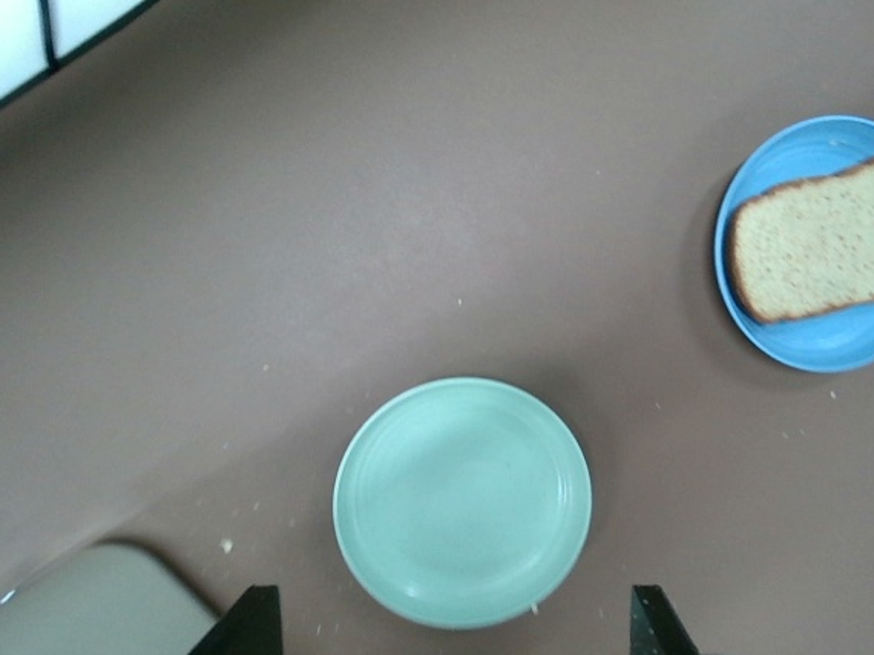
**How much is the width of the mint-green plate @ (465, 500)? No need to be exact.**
20 centimeters

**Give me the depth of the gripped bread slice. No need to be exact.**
47 centimeters

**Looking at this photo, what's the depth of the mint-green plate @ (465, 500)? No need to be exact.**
48 centimeters

